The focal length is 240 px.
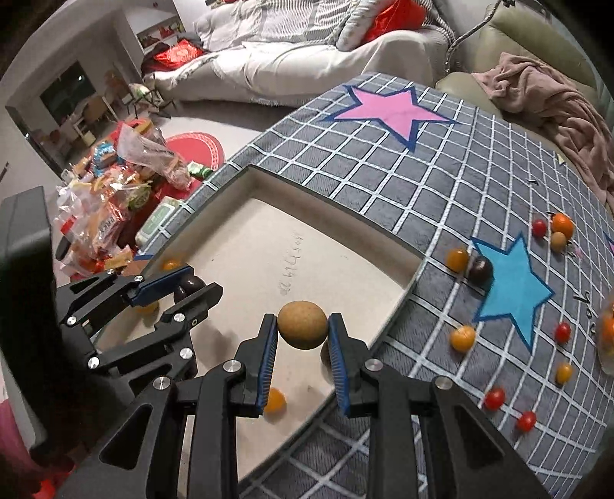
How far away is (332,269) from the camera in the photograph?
20.8 centimetres

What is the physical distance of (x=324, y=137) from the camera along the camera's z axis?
299 millimetres

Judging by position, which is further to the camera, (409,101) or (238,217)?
(409,101)

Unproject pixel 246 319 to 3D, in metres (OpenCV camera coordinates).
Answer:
(-0.048, 0.050, 0.200)

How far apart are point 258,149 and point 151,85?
7.904 ft

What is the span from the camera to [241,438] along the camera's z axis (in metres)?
0.153

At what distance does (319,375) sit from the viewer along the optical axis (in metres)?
0.170

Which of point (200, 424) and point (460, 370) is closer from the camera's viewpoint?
point (200, 424)

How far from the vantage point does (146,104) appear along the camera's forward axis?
1566mm

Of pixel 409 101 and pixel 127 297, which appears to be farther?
pixel 409 101

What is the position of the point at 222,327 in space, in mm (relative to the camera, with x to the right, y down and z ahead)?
(-71, 59, 199)

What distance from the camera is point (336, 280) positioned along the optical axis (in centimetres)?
20.2

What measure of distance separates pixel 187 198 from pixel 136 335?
0.606 ft

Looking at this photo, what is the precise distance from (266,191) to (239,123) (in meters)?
1.461

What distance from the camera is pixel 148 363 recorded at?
9.9cm

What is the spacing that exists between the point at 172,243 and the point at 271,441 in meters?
0.211

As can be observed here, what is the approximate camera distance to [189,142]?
739mm
